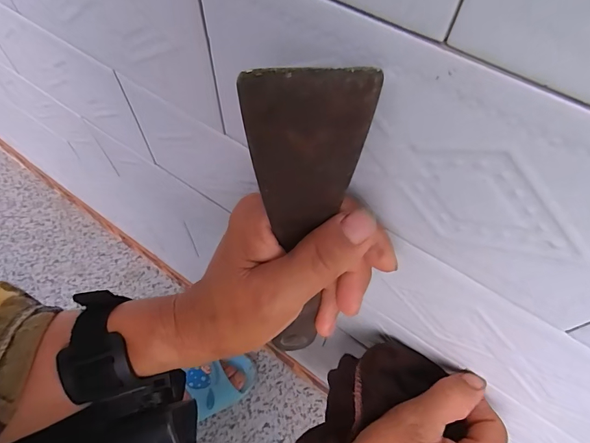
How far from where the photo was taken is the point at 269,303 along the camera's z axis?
16.5cm

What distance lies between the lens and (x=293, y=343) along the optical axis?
0.799ft

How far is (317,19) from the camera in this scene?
5.24 inches

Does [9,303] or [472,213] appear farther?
[9,303]

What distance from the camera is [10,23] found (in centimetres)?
30.9

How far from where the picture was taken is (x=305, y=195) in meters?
0.163

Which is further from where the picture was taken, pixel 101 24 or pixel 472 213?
pixel 101 24

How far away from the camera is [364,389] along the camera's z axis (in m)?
0.274

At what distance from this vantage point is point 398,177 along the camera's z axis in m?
0.163

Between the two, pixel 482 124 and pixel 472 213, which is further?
pixel 472 213

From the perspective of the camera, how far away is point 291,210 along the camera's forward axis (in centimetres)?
16.8

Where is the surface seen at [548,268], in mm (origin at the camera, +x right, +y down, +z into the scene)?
(100, 19, 150)

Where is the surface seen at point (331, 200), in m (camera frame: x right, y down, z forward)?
(0.016, -0.009, 0.166)

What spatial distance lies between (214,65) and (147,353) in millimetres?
154

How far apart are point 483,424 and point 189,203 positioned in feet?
0.976

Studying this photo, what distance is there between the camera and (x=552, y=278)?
0.152m

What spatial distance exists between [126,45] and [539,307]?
258 mm

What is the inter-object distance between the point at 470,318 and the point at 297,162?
5.46 inches

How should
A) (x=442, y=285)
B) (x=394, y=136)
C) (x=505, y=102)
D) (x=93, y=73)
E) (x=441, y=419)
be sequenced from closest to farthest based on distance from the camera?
(x=505, y=102)
(x=394, y=136)
(x=442, y=285)
(x=441, y=419)
(x=93, y=73)

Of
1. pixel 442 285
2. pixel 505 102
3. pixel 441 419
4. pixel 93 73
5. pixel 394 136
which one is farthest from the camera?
pixel 93 73

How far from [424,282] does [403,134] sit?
10.3cm

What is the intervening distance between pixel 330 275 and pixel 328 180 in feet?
0.134

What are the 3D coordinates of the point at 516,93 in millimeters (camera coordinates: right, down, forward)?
(64, -37, 110)
